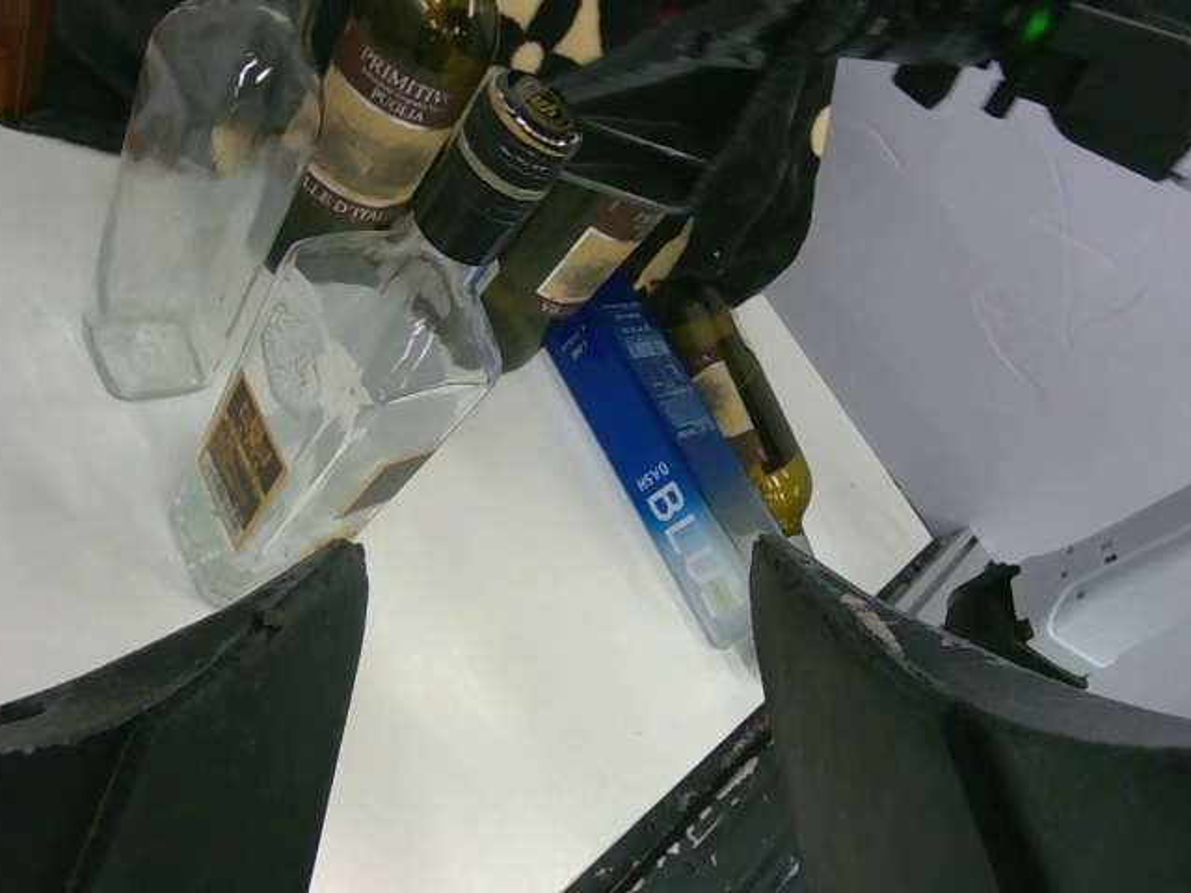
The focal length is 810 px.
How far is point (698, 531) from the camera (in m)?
0.539
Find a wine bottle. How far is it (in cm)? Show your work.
Pixel: (719, 361)
Endpoints: (673, 280), (805, 510)
Size in pixels = √((805 − 673)² + (510 − 280)²) = 265 px
Real size ≈ 20.7 cm
Distance from the camera = focal length × real size / size in pixels = 810 × 20.7 / 265 = 63.3 cm
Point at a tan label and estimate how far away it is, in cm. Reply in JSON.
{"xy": [391, 106], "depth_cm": 39.6}
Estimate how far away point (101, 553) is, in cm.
36.0
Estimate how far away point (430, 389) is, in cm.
26.2
